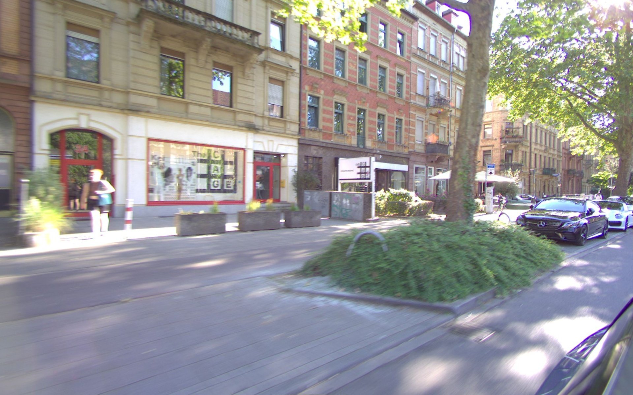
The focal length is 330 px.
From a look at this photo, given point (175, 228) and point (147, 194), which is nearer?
point (175, 228)

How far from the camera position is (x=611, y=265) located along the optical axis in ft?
22.2

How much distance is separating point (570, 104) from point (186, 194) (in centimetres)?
2849

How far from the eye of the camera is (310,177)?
17838 millimetres

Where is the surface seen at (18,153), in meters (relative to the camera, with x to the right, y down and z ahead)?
(-10.38, -1.35, 11.56)

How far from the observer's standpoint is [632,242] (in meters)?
10.2

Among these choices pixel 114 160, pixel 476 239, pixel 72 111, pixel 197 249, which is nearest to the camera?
pixel 476 239

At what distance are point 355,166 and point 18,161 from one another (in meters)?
13.0

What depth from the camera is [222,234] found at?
956 cm

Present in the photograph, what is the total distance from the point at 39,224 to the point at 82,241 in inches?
38.0

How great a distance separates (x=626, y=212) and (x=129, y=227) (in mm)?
19419

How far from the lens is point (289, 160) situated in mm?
19130

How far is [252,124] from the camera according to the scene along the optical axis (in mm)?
17176

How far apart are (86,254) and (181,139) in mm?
9238

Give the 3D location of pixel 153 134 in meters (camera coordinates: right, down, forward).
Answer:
(-6.85, -2.45, 14.14)

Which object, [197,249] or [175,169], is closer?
[197,249]

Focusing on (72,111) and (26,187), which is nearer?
(26,187)

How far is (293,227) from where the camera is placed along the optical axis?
36.9 feet

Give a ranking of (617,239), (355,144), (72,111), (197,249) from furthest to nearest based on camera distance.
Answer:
(355,144) > (72,111) > (617,239) > (197,249)

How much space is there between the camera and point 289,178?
1915cm

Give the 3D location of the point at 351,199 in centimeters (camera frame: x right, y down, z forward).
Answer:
(180, 28, 1501)

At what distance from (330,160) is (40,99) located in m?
14.5

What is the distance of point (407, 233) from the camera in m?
5.65
